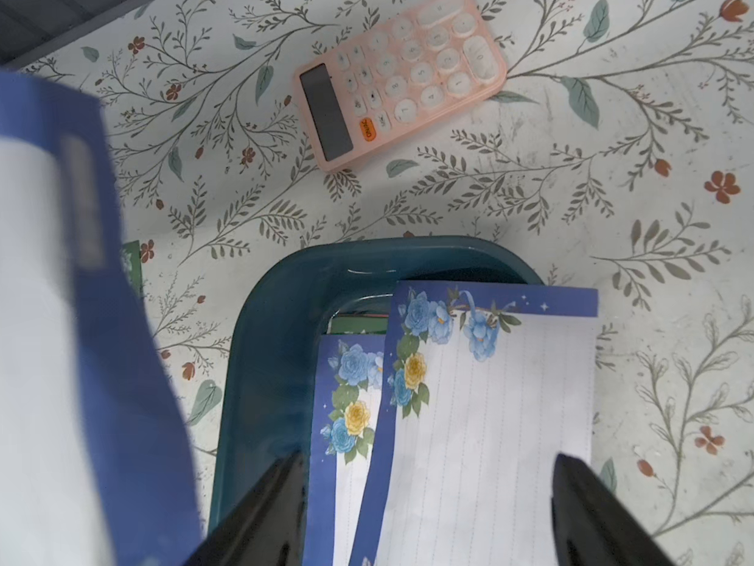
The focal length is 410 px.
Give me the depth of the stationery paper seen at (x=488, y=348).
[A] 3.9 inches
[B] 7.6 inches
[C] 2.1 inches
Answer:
[B]
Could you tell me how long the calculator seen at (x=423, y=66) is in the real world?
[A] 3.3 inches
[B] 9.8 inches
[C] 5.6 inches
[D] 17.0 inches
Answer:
[C]
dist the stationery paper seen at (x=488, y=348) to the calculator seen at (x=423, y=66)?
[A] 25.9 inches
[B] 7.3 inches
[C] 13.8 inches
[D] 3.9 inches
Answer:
[B]
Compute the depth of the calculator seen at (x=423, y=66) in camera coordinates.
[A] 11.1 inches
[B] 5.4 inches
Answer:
[A]
